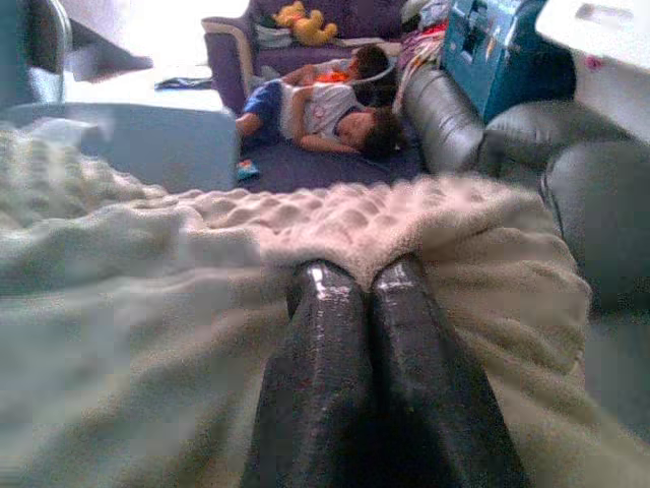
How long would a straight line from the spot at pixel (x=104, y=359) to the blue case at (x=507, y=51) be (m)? About 0.953 m.
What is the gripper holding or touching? A cream-coloured, bumpy blanket
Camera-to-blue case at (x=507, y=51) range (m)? About 0.838 m.
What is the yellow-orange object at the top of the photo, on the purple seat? A stuffed toy bear
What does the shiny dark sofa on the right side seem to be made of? It seems to be made of leather or imitation leather.
